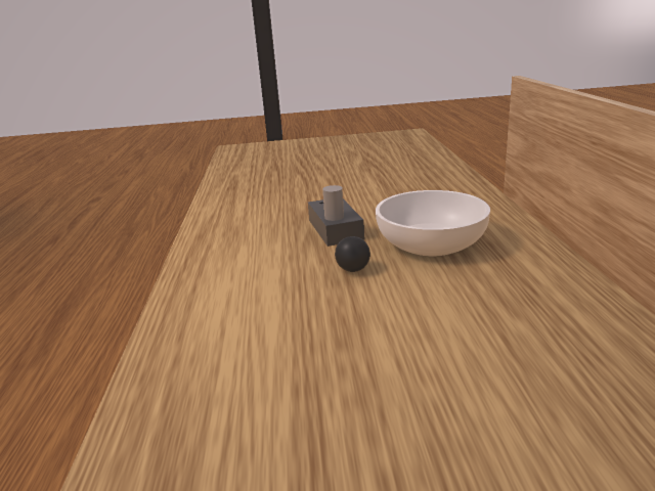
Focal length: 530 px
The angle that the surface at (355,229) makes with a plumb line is 0 deg.
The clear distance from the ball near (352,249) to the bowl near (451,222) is 34 mm.
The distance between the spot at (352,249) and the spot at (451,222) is 187 mm.
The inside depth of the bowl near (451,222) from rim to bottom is 41 mm.
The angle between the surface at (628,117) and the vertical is 0 deg.
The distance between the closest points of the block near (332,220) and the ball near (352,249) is 59 mm.
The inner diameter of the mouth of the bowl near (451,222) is 135 mm.
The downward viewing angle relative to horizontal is 24 deg.
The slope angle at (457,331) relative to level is 0 deg.
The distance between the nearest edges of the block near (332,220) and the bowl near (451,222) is 19 mm.
